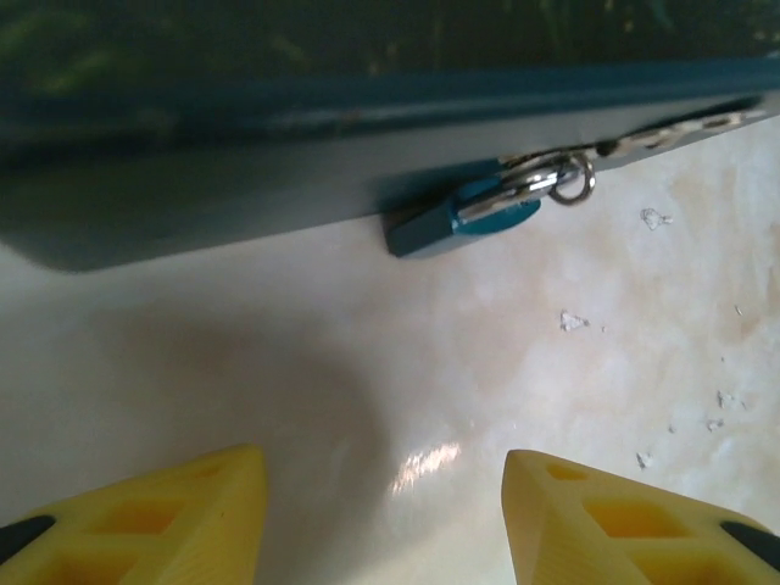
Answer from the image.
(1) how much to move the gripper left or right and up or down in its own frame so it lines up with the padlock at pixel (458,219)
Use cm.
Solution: 1.4cm right; 4.5cm up
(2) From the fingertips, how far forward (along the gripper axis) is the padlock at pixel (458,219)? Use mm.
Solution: 19mm
